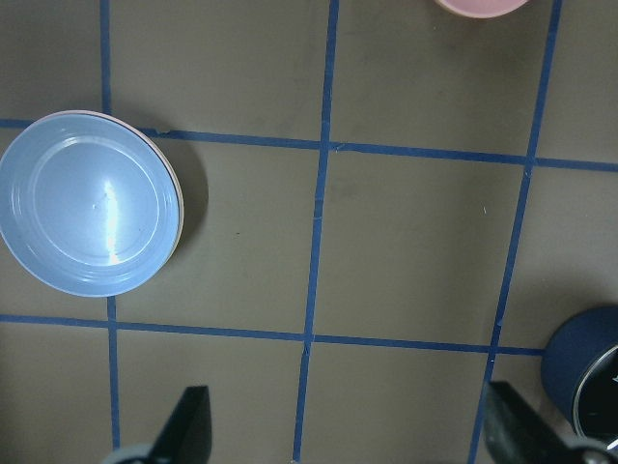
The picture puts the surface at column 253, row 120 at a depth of 507mm.
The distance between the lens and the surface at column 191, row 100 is 502mm.
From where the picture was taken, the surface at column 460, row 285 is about 554mm away.
